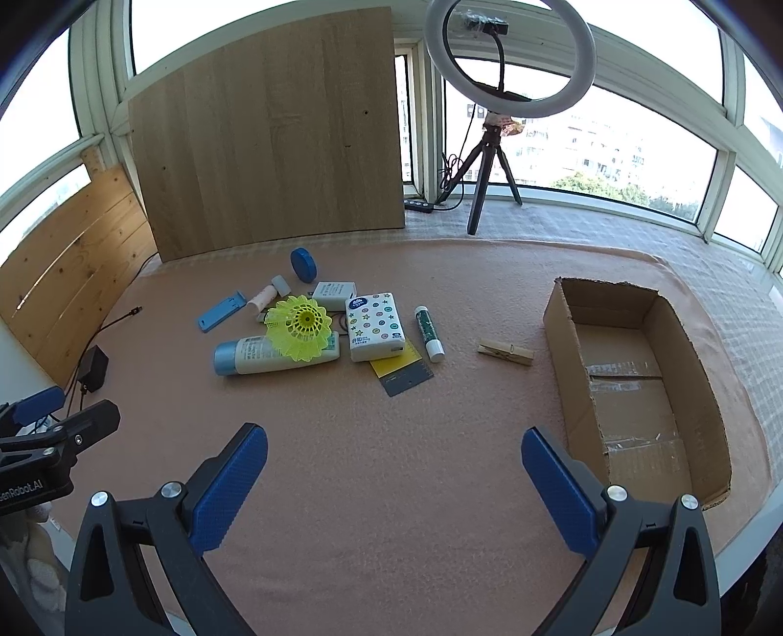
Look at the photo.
Q: Test: the box near 376,334 width greater than 0.04 metres?
A: yes
Q: Which has more distance from the camera: the tripod near 488,147 or the box near 376,334? Reply in plain English.
A: I think the tripod.
Q: Please give distance of the tripod near 488,147 from the box near 376,334. Report lengths in metres. Reply in plain English.
A: ~0.384 metres
